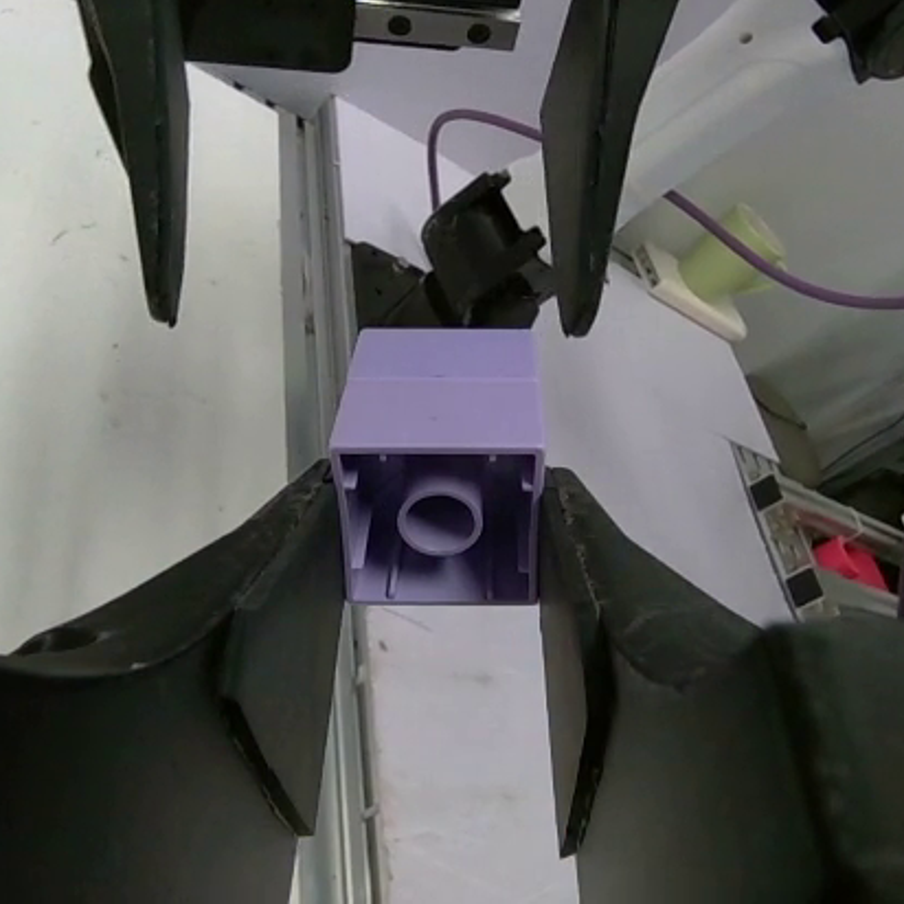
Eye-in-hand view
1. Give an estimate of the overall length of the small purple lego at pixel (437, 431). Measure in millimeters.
The true length of the small purple lego at pixel (437, 431), not its pixel size, is 48mm.
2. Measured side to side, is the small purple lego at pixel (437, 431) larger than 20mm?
Yep.
